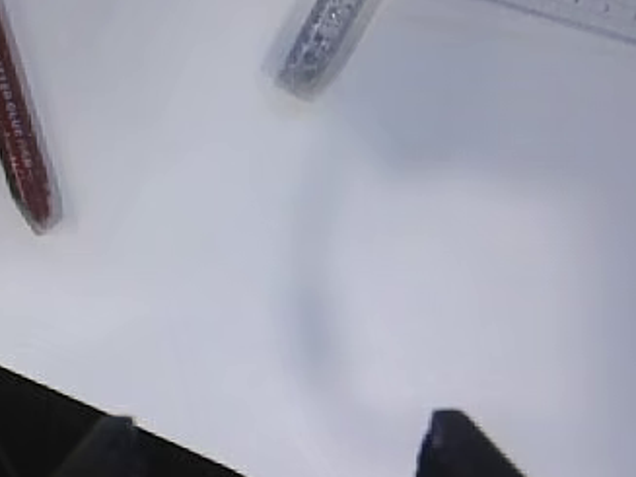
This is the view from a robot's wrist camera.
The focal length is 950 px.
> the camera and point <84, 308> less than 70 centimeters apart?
yep
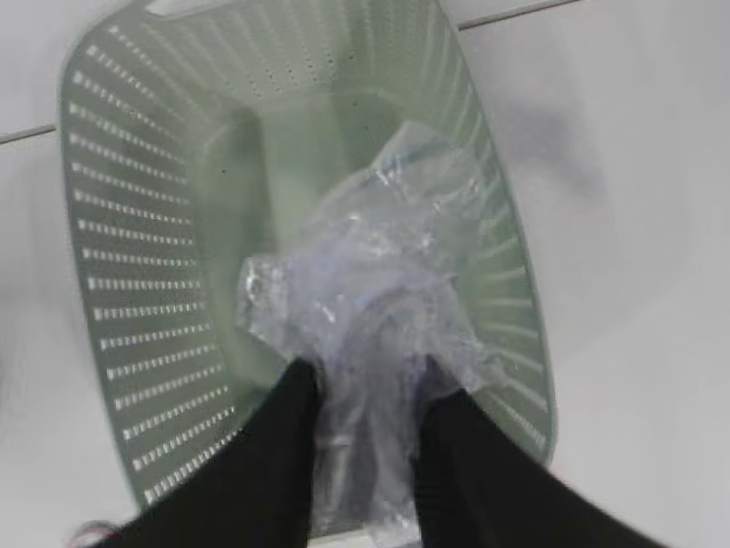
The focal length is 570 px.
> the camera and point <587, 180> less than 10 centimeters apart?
nope
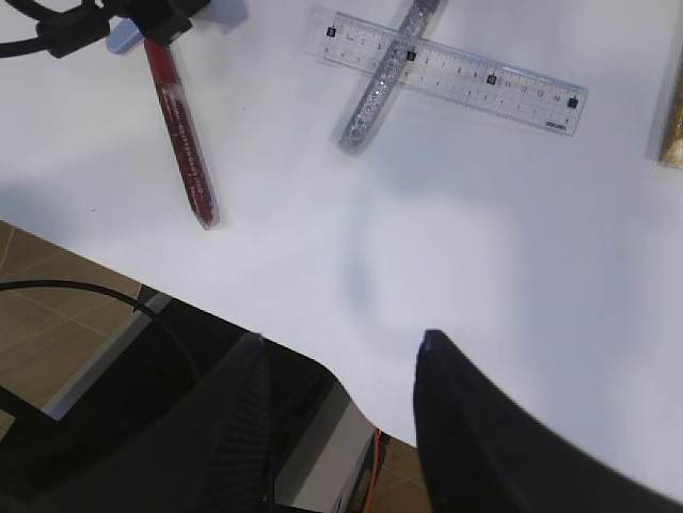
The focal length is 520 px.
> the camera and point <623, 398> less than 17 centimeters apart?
nope
